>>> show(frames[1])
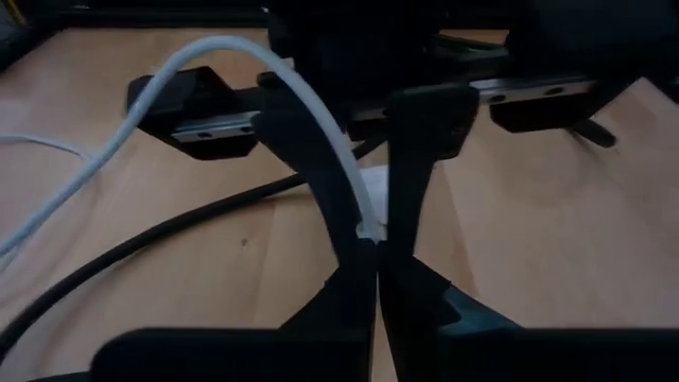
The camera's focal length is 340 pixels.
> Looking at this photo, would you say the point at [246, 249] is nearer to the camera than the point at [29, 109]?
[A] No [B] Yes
[B]
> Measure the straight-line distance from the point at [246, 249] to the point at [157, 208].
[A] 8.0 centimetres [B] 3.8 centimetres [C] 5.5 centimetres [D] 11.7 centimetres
[A]
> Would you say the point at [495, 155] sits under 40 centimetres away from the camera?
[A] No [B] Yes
[B]
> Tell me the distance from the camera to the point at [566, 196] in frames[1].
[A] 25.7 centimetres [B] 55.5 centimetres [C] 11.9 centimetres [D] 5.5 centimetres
[A]
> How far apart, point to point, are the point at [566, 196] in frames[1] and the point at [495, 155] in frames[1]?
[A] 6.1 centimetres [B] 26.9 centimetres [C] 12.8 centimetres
[A]
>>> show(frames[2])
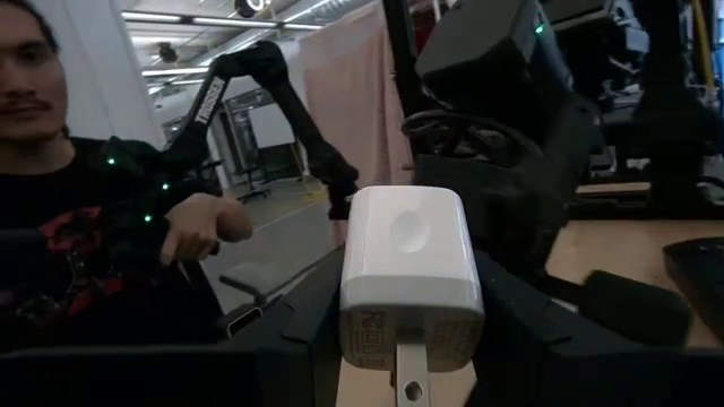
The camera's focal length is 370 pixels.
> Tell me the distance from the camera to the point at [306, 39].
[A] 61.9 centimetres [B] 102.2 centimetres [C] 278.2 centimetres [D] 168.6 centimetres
[C]
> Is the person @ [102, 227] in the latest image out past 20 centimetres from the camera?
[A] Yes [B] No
[A]
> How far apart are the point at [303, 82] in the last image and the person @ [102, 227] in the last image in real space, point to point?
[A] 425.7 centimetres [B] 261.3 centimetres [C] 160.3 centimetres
[B]
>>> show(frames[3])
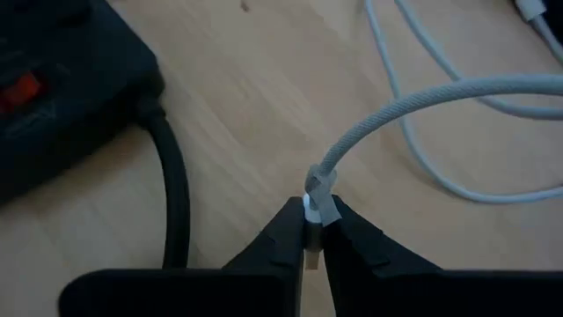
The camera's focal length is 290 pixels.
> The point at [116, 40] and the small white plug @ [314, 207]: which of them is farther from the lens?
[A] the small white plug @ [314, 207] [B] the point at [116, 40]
[B]
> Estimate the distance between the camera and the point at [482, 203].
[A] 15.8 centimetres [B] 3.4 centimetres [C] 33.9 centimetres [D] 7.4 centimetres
[A]
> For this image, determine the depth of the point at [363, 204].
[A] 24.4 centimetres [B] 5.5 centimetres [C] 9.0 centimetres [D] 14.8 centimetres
[D]
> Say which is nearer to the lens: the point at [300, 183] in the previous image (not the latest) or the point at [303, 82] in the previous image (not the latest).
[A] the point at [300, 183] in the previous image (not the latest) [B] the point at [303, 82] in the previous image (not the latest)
[B]
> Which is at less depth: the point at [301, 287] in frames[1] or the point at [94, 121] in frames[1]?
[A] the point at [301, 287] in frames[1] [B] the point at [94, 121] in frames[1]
[A]
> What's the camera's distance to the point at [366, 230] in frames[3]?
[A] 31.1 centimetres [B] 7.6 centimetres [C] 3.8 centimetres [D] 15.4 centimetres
[B]
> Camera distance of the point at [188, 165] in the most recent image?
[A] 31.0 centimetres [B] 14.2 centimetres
[B]
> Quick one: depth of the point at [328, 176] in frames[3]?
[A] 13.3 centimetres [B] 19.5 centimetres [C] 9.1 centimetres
[C]
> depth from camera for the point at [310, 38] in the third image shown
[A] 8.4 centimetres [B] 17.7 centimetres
[B]
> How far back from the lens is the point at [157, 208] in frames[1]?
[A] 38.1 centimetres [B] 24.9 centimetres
[B]
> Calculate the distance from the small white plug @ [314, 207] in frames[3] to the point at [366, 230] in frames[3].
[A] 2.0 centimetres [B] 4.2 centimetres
[A]
